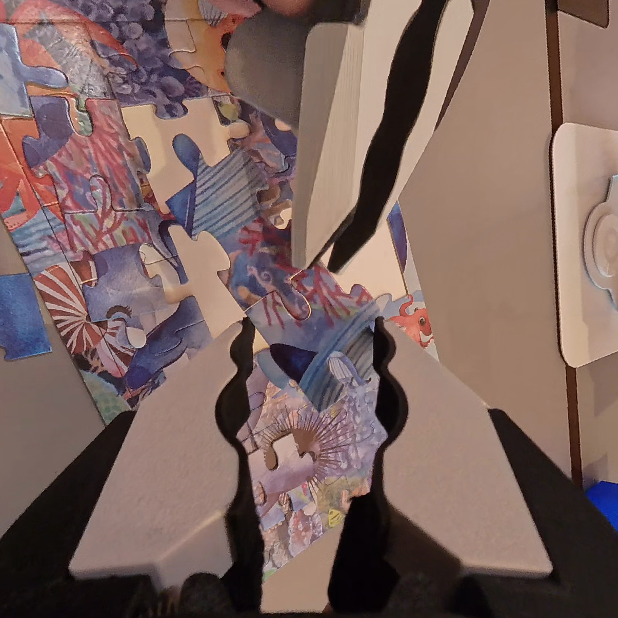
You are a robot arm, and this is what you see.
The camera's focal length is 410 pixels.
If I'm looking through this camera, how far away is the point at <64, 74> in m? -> Somewhere near 0.193 m.
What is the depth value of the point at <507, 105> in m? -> The depth is 0.357 m.
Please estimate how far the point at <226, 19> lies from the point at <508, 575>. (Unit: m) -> Just about 0.264 m.
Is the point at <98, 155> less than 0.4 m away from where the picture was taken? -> Yes.
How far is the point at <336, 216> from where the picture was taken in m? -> I'd estimate 0.136 m.
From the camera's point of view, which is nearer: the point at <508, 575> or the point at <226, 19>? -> The point at <508, 575>, it seems.
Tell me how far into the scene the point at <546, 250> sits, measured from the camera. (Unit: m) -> Approximately 0.382 m.
